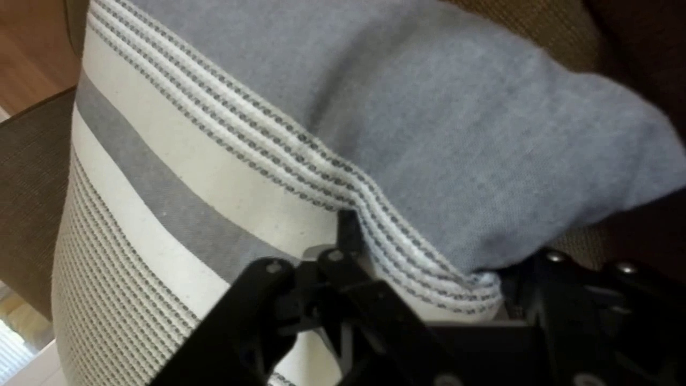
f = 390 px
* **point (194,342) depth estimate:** 9cm
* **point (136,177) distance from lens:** 21cm
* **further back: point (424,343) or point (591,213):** point (591,213)
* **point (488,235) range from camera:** 13cm
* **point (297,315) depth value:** 12cm
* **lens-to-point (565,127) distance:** 12cm
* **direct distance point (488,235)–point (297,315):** 7cm
